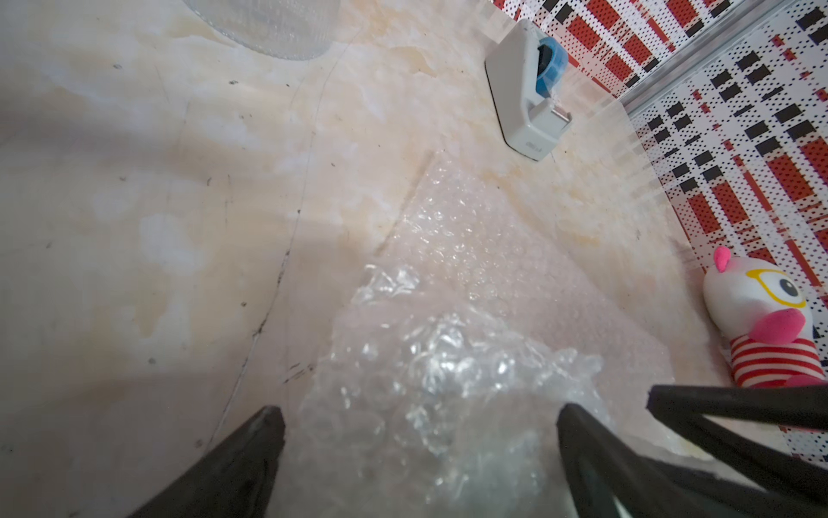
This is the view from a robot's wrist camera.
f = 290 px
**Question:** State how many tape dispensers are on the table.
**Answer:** Just one

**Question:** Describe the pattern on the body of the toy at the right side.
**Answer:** Red and white stripes

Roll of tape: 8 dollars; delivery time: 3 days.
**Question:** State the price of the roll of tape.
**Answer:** The roll of tape costs 8 dollars.

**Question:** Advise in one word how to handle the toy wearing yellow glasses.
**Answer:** Gently

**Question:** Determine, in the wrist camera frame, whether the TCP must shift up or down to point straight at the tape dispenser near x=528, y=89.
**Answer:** Up

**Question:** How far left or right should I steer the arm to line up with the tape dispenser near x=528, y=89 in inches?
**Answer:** 3.9 inches right

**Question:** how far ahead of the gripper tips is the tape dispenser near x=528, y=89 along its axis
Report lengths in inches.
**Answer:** 9.1 inches

